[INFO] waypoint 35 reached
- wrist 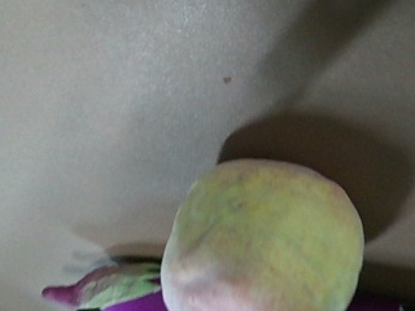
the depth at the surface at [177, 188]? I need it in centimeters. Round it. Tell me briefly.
Approximately 23 cm.
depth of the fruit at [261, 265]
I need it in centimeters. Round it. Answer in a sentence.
That's 17 cm.
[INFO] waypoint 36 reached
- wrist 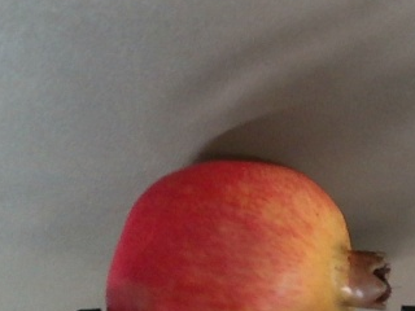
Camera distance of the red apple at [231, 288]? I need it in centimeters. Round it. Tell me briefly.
Depth: 13 cm.
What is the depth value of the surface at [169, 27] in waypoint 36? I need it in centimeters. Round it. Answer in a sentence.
Its depth is about 15 cm.
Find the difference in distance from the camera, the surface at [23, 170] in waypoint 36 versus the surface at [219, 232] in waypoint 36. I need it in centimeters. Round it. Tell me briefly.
About 7 cm.
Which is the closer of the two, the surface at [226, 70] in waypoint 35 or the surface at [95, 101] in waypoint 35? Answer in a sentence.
That's the surface at [226, 70] in waypoint 35.
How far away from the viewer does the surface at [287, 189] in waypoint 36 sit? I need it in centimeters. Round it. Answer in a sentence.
The surface at [287, 189] in waypoint 36 sits about 14 cm away.
